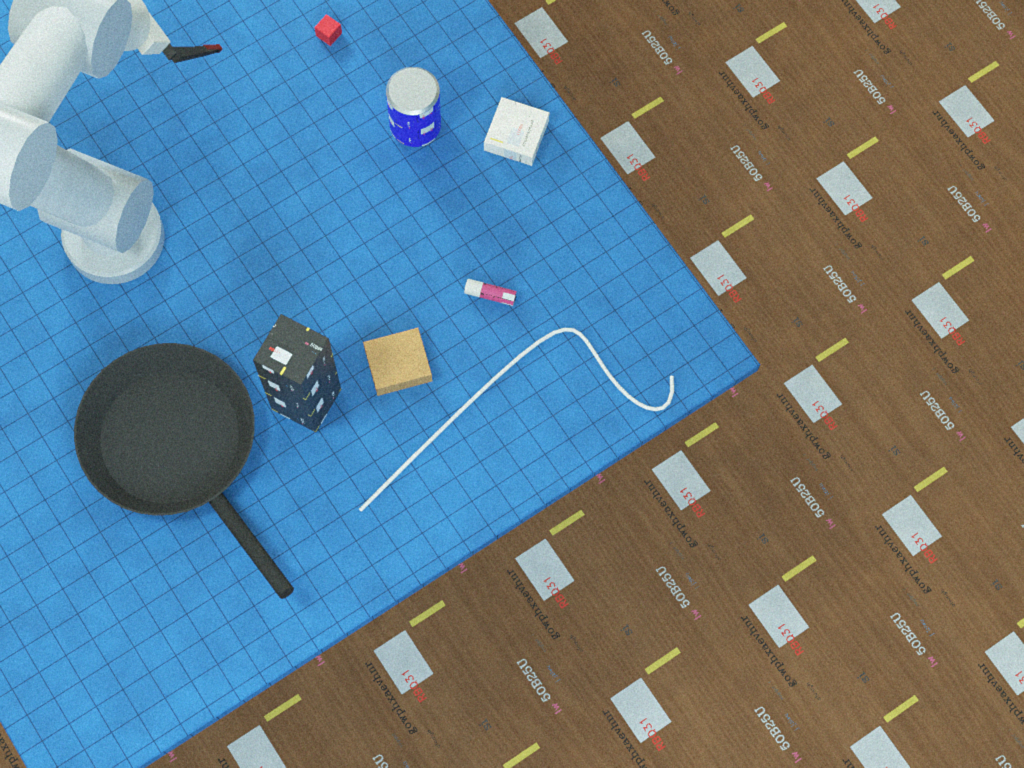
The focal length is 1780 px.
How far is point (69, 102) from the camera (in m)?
2.559
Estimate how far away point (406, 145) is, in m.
2.541
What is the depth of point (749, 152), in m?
3.509
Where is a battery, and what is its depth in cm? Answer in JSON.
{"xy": [490, 292], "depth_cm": 245.7}
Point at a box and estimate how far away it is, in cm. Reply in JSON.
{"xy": [397, 361], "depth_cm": 241.3}
